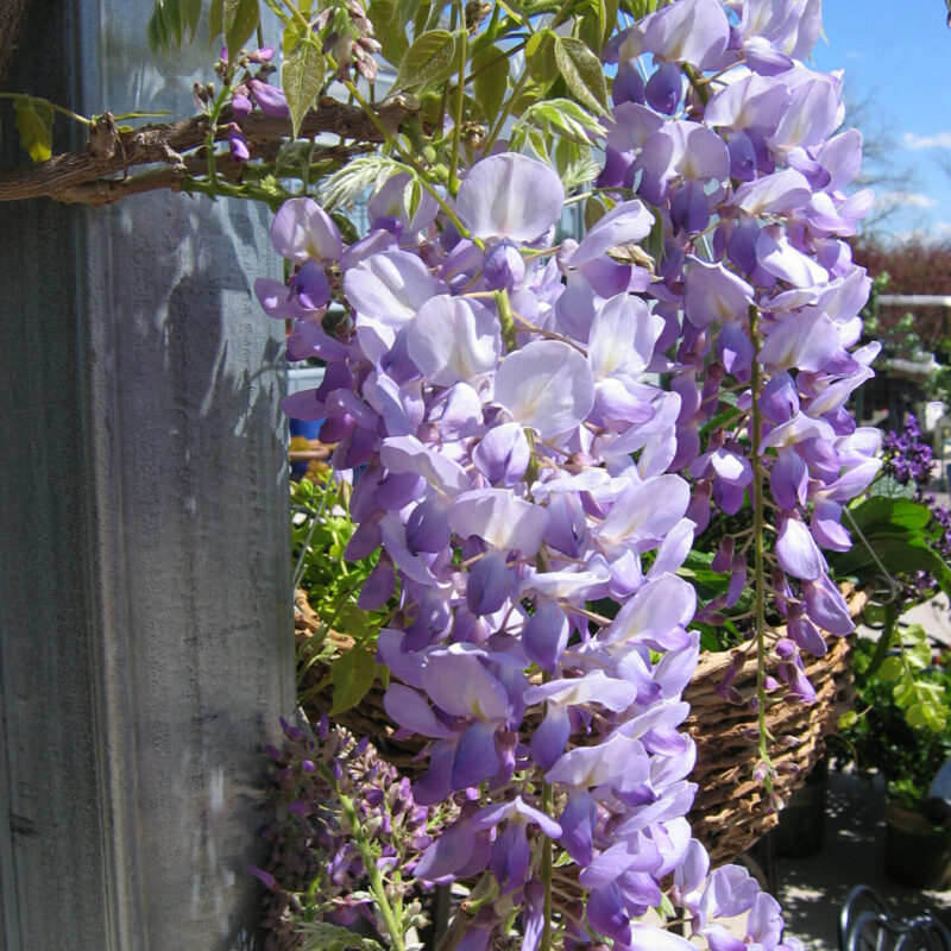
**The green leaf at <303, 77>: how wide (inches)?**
0.7

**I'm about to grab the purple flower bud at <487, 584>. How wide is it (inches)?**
0.6

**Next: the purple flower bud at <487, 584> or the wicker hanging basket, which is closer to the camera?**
purple flower bud

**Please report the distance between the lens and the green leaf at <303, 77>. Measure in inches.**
24.1

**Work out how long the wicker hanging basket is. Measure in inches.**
11.4

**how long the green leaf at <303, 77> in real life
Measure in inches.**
1.7

